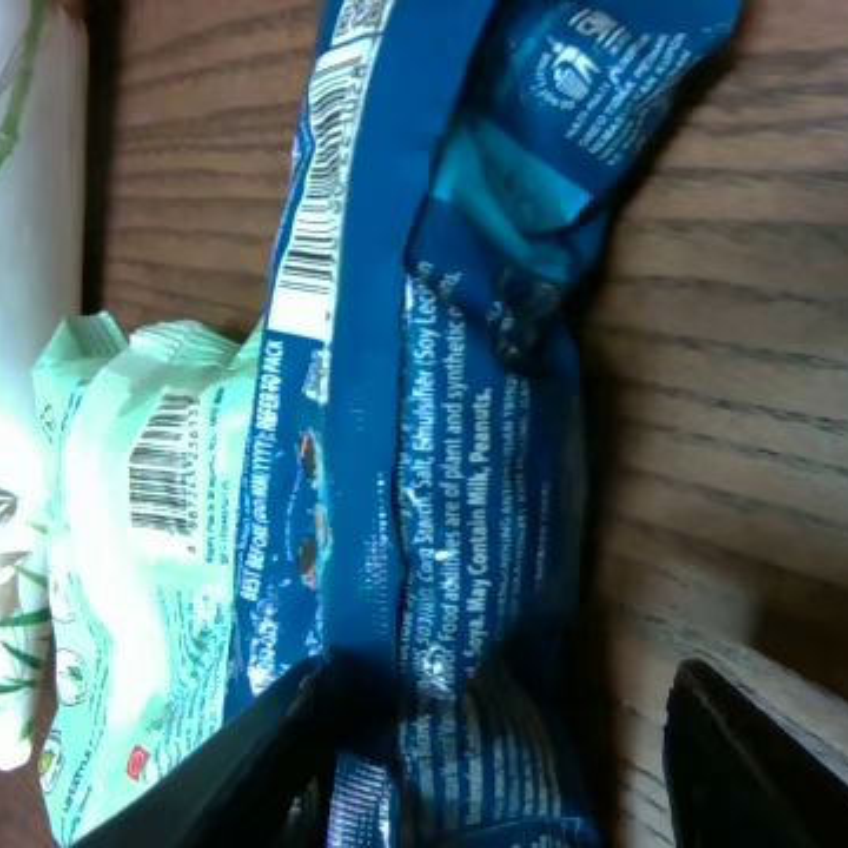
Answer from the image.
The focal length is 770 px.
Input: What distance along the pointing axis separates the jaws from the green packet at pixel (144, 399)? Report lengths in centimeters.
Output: The along-axis distance from the fingertips to the green packet at pixel (144, 399) works out to 4.9 cm.
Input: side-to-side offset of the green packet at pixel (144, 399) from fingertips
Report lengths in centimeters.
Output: The side offset from the fingertips to the green packet at pixel (144, 399) works out to 6.1 cm left.
